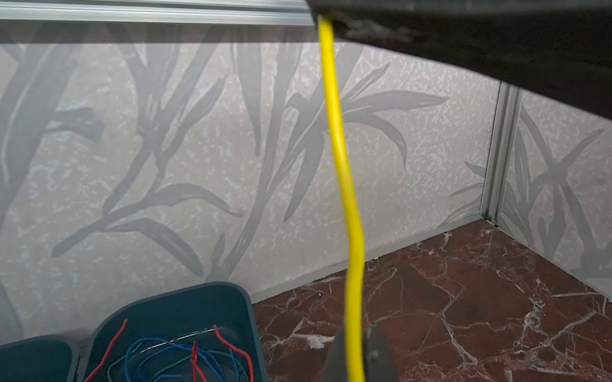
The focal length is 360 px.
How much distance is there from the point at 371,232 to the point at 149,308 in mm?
367

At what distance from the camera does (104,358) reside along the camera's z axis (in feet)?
1.360

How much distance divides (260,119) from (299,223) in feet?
0.583

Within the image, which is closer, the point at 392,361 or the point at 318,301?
the point at 392,361

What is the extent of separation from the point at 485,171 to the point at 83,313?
2.393 feet

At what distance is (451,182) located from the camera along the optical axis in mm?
723

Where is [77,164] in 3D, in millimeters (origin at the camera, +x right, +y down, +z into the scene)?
(-250, -33, 451)

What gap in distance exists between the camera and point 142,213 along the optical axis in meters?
0.502

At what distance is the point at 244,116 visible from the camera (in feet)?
1.651

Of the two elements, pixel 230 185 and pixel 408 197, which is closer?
pixel 230 185

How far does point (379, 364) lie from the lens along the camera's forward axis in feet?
0.267

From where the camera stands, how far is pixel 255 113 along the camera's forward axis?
0.508 meters

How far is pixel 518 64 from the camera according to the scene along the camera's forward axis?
0.206 ft

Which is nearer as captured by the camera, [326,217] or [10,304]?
[10,304]

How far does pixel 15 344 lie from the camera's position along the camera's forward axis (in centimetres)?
44.6

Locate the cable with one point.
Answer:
(338, 133)

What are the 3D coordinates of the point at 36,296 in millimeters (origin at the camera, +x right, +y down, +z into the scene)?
(-304, 109, 491)

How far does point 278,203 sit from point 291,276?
13.1 cm
